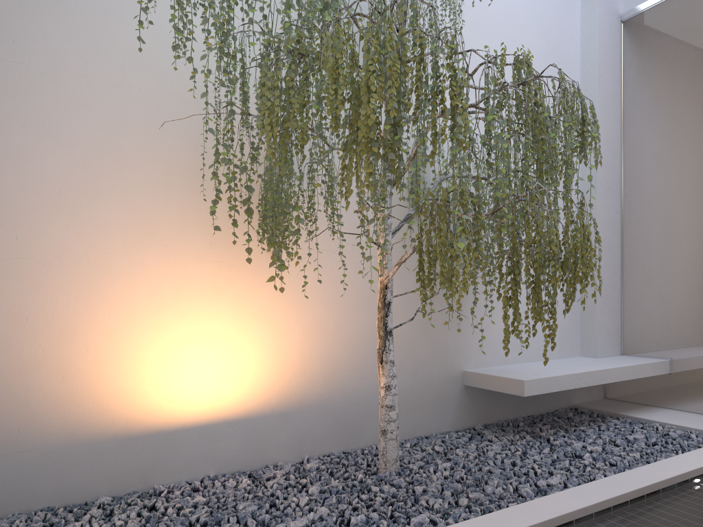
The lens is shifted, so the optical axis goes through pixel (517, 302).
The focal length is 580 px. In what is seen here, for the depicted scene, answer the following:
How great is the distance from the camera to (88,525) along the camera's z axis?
7.89 feet

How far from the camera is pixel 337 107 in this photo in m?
2.03

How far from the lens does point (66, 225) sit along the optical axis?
8.88 ft

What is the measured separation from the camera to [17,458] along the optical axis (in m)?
2.61

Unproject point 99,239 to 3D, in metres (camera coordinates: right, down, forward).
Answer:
(-2.01, -0.31, 2.79)

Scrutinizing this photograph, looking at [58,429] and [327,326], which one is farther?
[327,326]

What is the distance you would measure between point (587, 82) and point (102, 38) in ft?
10.7

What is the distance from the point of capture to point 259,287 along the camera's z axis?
3.24 meters

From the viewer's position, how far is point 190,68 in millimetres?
3018

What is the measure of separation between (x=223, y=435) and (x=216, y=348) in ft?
1.56

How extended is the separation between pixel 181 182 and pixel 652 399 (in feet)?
11.6

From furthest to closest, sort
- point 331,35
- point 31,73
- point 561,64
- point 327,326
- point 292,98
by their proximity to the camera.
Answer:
1. point 561,64
2. point 327,326
3. point 31,73
4. point 292,98
5. point 331,35

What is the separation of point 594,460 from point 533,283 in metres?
1.18

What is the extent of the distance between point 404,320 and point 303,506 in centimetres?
142

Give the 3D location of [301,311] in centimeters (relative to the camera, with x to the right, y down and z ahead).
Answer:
(-125, 5, 338)

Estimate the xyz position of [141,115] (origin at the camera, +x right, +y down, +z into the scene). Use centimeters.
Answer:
(-188, -94, 289)

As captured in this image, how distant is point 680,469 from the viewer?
2.94 m

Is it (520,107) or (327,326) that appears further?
(327,326)

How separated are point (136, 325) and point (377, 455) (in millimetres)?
1475

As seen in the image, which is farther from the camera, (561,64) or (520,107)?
(561,64)

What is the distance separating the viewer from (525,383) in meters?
3.55

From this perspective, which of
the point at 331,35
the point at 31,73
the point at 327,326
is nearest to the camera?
the point at 331,35

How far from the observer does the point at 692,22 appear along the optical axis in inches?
168
